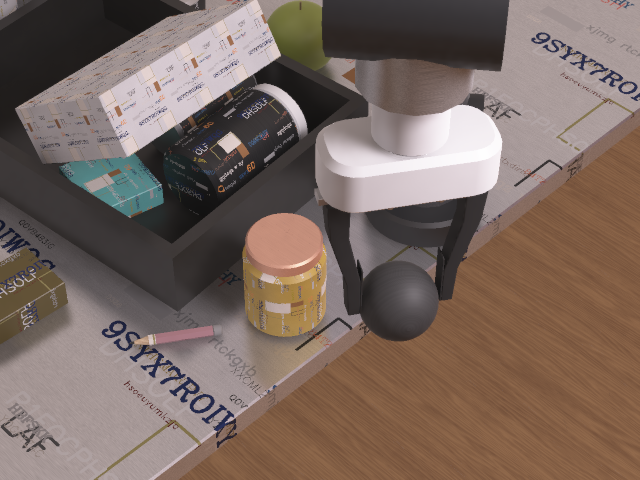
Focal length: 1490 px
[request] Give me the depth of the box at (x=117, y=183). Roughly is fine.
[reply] It's roughly 5 ft from the lens.
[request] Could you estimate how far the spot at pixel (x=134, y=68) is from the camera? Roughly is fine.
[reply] Close to 5 ft.
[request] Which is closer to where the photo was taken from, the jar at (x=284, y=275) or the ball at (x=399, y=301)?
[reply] That would be the ball.
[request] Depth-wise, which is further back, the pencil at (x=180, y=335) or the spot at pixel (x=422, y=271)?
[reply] My answer is the pencil at (x=180, y=335).
